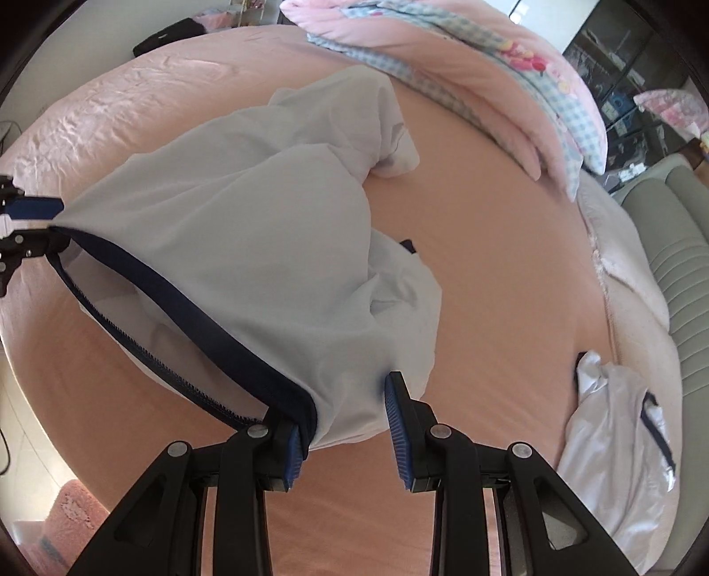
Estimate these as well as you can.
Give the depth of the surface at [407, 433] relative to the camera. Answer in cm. 7.5 cm
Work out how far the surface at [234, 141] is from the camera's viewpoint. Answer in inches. 6.2 in
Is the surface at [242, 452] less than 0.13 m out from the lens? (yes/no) yes
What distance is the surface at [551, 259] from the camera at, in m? 0.363 m
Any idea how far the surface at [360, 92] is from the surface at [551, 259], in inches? 15.0 in
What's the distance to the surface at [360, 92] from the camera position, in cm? 18.7 cm
